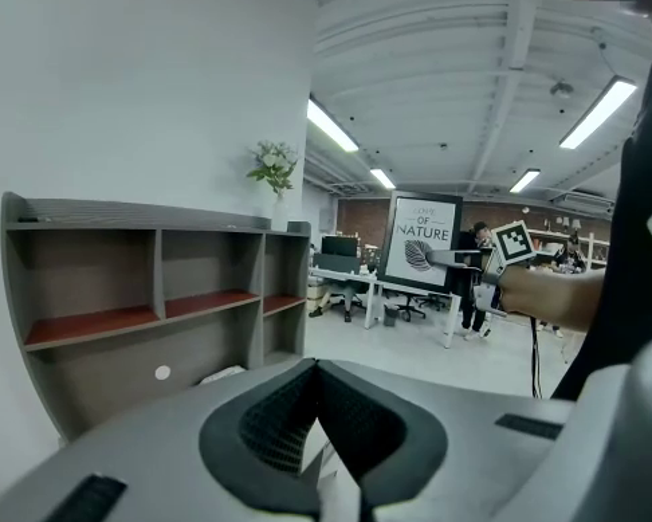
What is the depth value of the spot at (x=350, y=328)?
287.6 cm
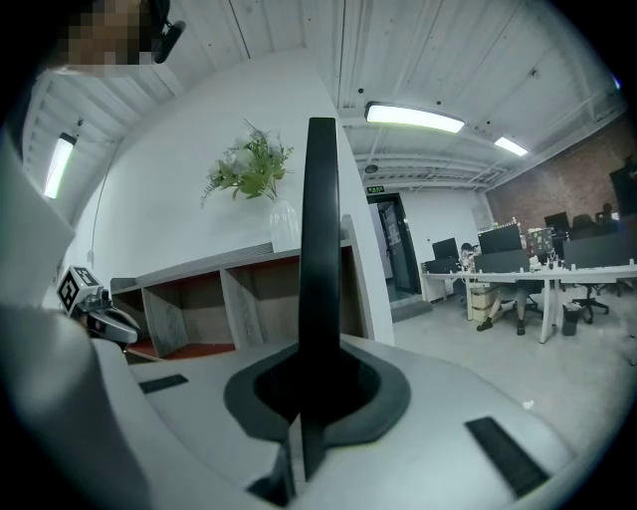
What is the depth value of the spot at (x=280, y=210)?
30.1 cm
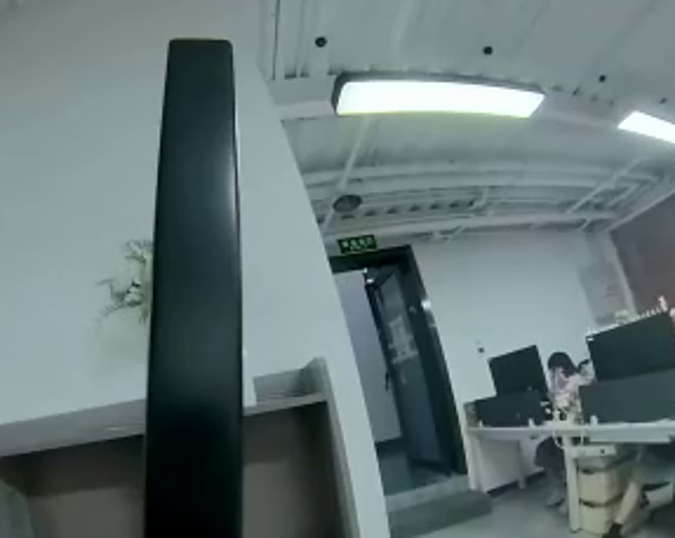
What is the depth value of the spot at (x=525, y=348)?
295.1 cm
